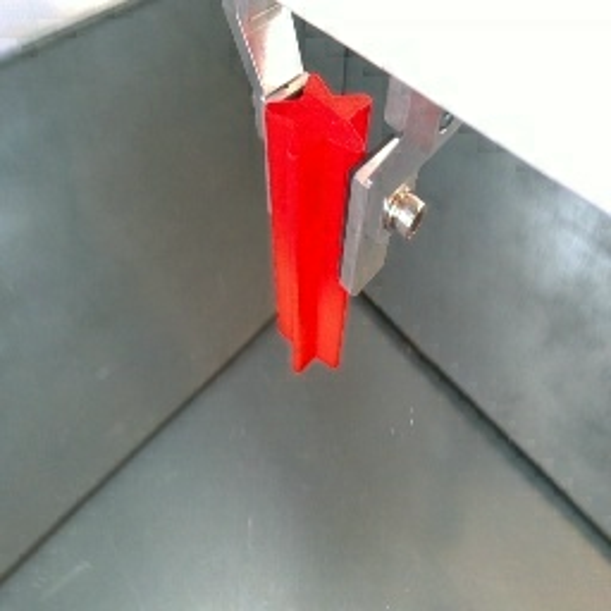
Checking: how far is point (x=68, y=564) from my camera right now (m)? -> 0.254 metres.
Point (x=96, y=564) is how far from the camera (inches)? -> 10.0 inches.
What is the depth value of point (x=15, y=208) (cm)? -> 23.7 centimetres.
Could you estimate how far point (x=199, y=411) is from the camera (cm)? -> 30.4 centimetres.
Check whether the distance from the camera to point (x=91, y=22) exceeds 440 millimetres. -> No.
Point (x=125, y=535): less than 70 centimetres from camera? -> Yes.
